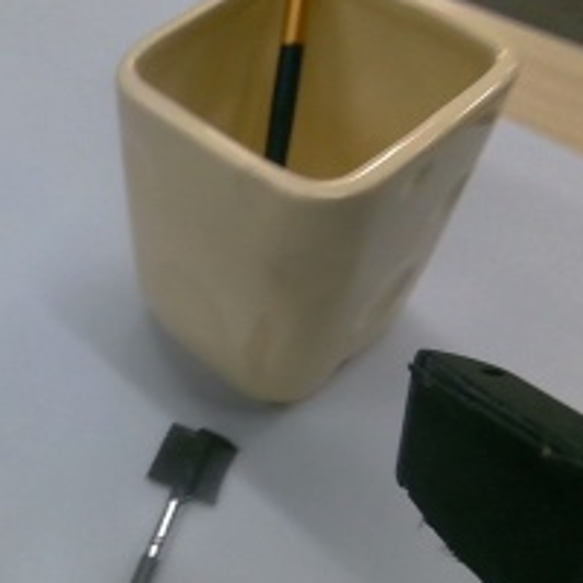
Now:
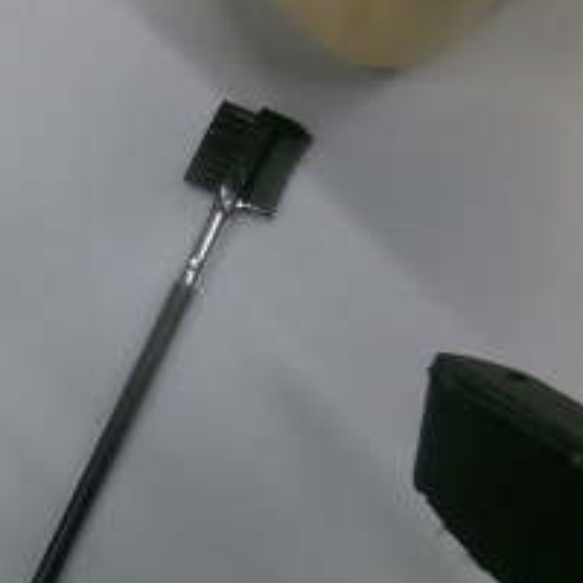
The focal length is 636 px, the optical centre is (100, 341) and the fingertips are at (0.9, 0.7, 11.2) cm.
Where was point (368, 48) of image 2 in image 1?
[268, 386]
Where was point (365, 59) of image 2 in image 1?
[267, 395]
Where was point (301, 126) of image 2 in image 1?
[229, 441]
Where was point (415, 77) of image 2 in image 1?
[303, 410]
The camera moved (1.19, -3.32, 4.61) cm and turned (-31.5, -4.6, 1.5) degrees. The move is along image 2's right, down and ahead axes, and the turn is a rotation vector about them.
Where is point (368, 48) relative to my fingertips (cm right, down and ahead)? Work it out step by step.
In image 1: (268, 386)
Lens distortion: too large to triangulate
Depth by eye ≈ 14.4 cm
Right of the camera = (x - centre x) * depth / focal length = (368 - 100) * 14.4 / 636 = 6.1 cm
Down from the camera = (y - centre y) * depth / focal length = (48 - 341) * 14.4 / 636 = -6.6 cm
From the fingertips = (right, down, depth) - fingertips = (6.1, -6.6, 14.4) - (0.9, 0.7, 11.2) = (5.2, -7.3, 3.2) cm
If I closed now, would that point be between the fingertips? no
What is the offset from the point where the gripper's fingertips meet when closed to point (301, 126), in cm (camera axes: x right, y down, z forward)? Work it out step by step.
In image 1: (229, 441)
Lens distortion: small
With the camera's turn undone = (229, 441) rotated by (31.5, 4.6, -1.5) degrees = (294, 70)
Parallax in y = 70 - 126 = -56 px
Pixels from centre = 70 - 341 = -271 px
Depth = (focal length * move down - pixels from centre * move ahead) / parallax = (636 * (-3.32) - (-271) * 4.61) / (-56) = (-2111.52 - (-1249.31)) / (-56) = -862.21 / (-56) = 15.4 cm
Right of the camera = (x - centre x) * depth / focal length = (301 - 100) * 15.4 / 636 = 4.9 cm
Down from the camera = (y - centre y) * depth / focal length = (126 - 341) * 15.4 / 636 = -5.2 cm
From the fingertips = (right, down, depth) - fingertips = (4.9, -5.2, 15.4) - (0.9, 0.7, 11.2) = (4.0, -5.9, 4.2) cm
If I closed now, would that point be between the fingertips? no
